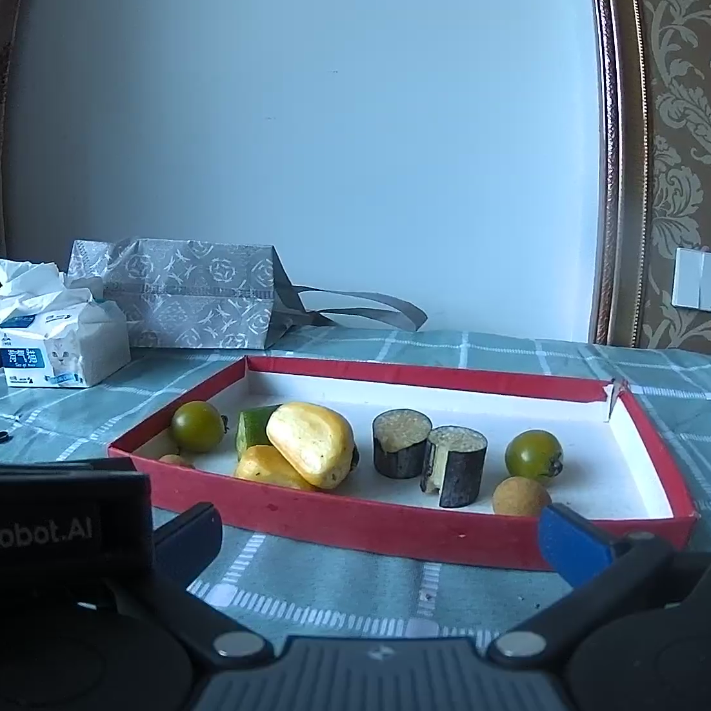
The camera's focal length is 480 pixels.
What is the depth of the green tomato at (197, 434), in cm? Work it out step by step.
True size ≈ 3.6 cm
Edge pixels: (191, 401), (202, 454)
Apparent size = √((202 − 191)² + (454 − 401)²) = 54 px
Depth = focal length × true size / apparent size = 480 × 3.6 / 54 = 32.0 cm
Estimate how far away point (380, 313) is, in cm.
63.8
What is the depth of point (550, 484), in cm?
27.7
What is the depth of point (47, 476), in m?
0.067
